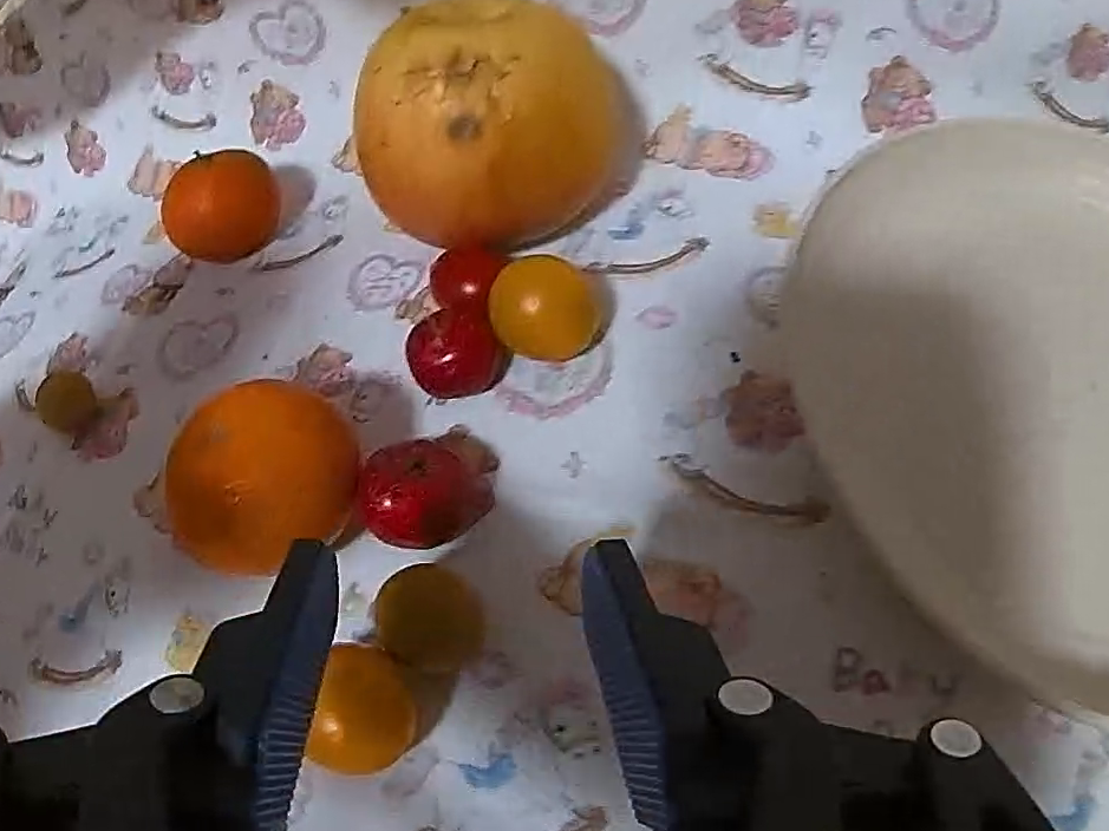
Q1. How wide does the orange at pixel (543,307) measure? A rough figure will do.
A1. 31 millimeters or so.

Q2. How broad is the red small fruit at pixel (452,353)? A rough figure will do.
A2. Maybe 25 millimeters.

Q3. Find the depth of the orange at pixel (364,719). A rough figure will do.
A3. It's roughly 130 millimeters from the lens.

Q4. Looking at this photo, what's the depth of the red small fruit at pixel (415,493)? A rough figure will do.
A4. I'd estimate 165 millimeters.

